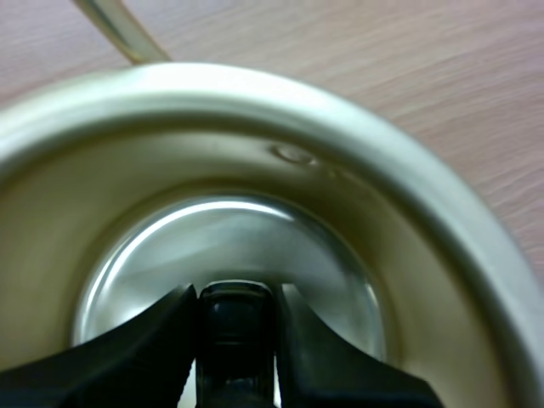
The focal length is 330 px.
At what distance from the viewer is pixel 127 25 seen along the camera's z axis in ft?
0.478

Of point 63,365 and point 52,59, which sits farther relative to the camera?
point 52,59

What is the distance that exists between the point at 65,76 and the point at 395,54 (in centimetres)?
14.3

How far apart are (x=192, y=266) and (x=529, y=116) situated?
148mm

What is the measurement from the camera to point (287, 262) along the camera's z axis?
13.2 centimetres

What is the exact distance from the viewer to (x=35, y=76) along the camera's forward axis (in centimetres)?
14.6

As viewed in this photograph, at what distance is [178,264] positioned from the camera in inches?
5.28

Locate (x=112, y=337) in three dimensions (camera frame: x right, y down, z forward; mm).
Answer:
(-37, 30, 75)

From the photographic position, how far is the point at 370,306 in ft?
0.420

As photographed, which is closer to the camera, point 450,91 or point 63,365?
point 63,365

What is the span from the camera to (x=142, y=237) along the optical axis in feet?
0.441

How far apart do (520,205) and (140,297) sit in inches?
6.20

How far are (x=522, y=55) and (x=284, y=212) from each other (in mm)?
115

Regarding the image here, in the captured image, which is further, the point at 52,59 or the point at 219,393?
the point at 52,59

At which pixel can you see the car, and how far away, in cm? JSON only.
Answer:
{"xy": [235, 341], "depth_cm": 10.5}

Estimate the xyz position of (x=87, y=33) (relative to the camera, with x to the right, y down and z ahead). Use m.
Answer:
(-0.084, -0.078, 0.146)

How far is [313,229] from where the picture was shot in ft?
0.428

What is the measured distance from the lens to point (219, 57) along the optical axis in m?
0.140
